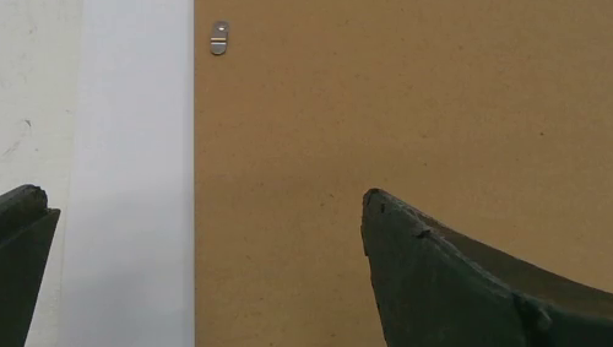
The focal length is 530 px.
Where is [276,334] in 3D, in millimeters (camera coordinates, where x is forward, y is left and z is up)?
(201, 12, -59)

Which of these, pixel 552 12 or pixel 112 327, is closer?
pixel 112 327

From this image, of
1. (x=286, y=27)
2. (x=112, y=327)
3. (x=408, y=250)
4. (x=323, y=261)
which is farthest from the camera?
(x=286, y=27)

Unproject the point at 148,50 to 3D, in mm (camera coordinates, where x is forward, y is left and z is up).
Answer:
(251, 78, 61)

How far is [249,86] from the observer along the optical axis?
0.816 feet

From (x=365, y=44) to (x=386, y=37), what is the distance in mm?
11

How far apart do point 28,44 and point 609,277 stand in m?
0.27

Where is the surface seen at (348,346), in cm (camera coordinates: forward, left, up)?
(20.3, -1.4, -6.3)

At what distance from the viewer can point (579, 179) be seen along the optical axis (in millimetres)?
233

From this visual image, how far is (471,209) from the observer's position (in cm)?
22.5

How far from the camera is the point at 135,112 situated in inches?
9.22

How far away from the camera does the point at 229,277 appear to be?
20.7 centimetres

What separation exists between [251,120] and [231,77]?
25 mm

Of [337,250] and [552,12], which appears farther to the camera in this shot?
[552,12]

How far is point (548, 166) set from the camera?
0.23 metres

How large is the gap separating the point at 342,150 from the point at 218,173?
5.6 centimetres

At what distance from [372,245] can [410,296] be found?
0.03 metres

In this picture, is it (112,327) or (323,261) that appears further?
(323,261)

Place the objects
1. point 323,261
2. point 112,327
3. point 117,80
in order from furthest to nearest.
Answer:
point 117,80 > point 323,261 > point 112,327

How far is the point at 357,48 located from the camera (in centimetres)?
26.6

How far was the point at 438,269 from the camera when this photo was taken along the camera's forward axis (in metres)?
0.10

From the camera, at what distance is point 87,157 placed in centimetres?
22.0

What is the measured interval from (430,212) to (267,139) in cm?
7.5
